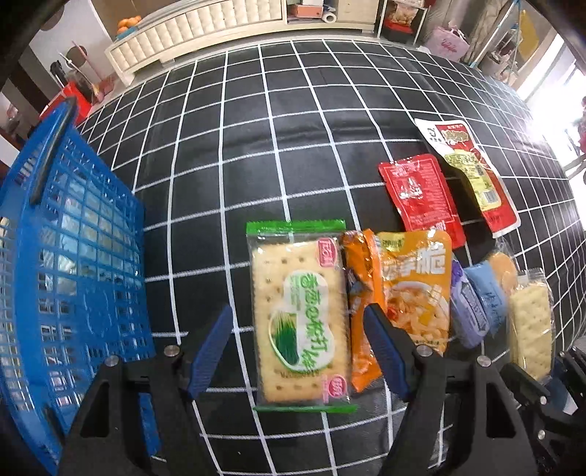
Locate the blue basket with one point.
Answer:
(73,275)

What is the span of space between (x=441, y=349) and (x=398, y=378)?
8.7 centimetres

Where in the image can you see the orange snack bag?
[361, 311]

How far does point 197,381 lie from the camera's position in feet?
0.21

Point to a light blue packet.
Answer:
[487,297]

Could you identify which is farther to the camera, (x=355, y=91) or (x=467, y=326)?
(x=355, y=91)

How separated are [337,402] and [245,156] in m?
0.20

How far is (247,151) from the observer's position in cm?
18.8

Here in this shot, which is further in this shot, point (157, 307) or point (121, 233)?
point (157, 307)

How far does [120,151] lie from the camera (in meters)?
0.20

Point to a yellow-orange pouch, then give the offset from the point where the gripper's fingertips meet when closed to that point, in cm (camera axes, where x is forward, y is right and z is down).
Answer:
(418, 286), offset (0.3, 8.2, -0.7)

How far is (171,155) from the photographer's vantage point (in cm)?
19.2

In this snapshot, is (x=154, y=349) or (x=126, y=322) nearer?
(x=126, y=322)

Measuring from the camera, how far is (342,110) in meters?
0.20

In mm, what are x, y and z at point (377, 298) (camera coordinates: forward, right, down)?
(127, 49, 32)

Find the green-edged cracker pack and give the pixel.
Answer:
[299, 311]

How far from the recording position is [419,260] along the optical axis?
0.14m

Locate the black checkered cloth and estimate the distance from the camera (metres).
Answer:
(256, 146), 0.189 metres

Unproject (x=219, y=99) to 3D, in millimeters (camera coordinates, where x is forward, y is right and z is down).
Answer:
(211, -91, -171)

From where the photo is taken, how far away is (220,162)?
0.610 ft

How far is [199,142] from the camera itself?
0.636 feet

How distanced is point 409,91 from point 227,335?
12.59 inches

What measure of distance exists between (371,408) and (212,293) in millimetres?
152
